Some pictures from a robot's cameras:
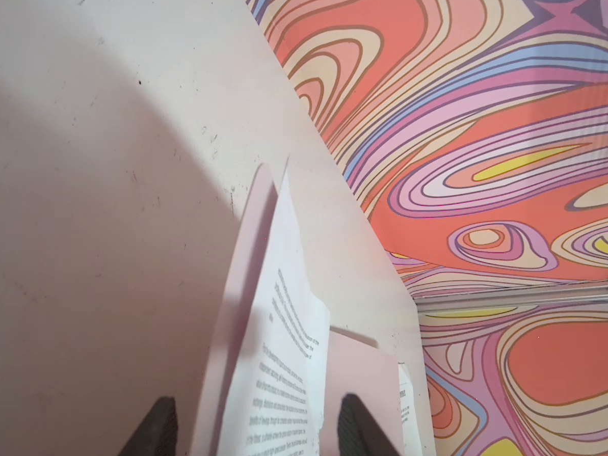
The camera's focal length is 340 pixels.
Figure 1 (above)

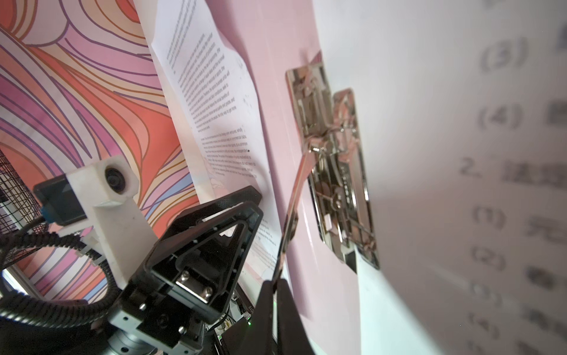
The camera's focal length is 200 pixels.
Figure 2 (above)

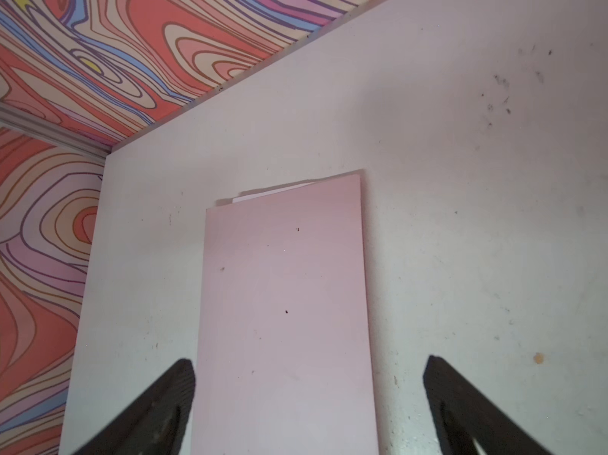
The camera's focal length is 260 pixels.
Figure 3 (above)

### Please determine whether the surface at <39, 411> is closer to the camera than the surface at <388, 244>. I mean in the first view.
yes

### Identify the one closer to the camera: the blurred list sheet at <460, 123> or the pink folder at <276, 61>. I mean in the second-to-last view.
It's the blurred list sheet.

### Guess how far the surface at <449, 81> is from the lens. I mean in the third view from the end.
It's about 466mm away.

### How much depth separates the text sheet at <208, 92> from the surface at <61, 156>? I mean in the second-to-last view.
About 220mm further away.

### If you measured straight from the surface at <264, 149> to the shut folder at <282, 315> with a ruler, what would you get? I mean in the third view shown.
Straight line: 220mm.

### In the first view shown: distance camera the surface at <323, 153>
I'd say 466mm.

